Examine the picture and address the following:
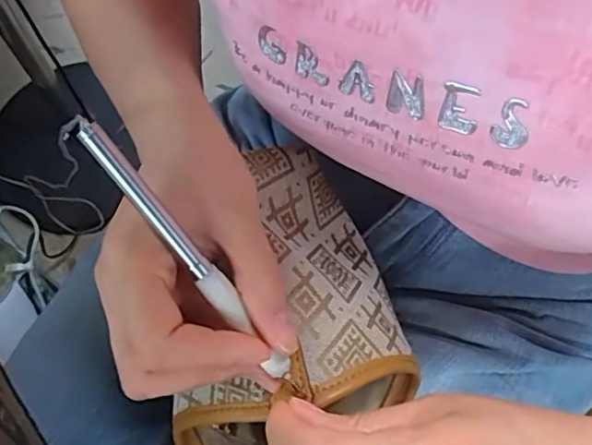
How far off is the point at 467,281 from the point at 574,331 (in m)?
0.08

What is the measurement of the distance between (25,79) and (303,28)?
109.2 centimetres

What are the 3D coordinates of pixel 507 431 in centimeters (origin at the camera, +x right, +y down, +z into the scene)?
(7.3, 7.2, 20.5)

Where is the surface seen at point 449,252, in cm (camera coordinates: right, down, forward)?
(9.6, 1.9, 37.2)

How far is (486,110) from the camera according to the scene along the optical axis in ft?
0.74

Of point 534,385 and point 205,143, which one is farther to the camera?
point 534,385

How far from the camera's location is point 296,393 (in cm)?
25.8

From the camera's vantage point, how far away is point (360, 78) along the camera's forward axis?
9.72 inches

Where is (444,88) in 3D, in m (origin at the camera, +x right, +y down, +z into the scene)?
(0.057, -0.051, 0.228)

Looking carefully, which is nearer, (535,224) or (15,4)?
(535,224)

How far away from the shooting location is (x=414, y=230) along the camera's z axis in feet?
1.21

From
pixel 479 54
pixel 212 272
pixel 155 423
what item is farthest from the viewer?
pixel 155 423

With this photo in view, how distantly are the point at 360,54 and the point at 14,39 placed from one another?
84.8 centimetres

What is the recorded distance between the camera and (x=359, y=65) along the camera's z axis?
242 millimetres

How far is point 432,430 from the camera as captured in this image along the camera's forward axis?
196 mm

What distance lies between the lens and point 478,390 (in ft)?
1.22

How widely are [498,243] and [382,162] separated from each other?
119 millimetres

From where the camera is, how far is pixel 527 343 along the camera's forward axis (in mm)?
368

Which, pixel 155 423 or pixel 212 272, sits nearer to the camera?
pixel 212 272

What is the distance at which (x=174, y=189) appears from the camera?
246 millimetres

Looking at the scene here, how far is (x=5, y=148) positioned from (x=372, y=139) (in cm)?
99.8

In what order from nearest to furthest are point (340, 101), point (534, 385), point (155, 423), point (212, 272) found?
point (212, 272), point (340, 101), point (534, 385), point (155, 423)

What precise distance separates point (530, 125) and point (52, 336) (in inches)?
13.82
